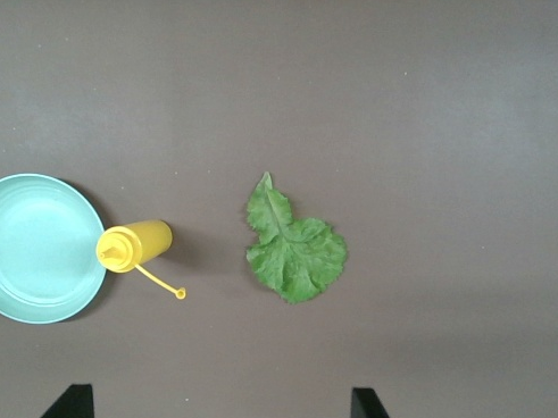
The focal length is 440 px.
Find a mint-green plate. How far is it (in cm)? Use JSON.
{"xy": [31, 232], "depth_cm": 58.7}
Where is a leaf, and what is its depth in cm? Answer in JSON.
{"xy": [299, 257], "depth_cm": 57.3}
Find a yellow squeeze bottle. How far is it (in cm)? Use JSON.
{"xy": [124, 247], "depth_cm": 43.5}
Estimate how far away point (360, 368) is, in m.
0.59
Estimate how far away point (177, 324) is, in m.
0.60
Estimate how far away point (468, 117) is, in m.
0.55
